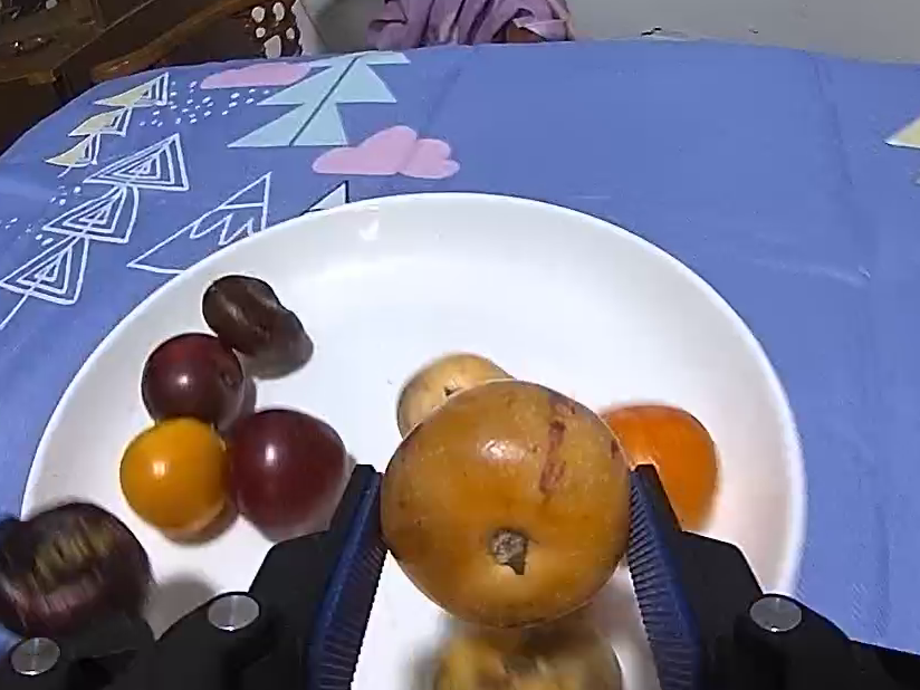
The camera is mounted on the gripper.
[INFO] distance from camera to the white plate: 27.4 cm
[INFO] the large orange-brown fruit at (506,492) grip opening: 4.1 cm
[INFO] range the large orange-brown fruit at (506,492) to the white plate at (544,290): 17.4 cm
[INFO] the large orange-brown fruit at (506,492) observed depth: 10.5 cm
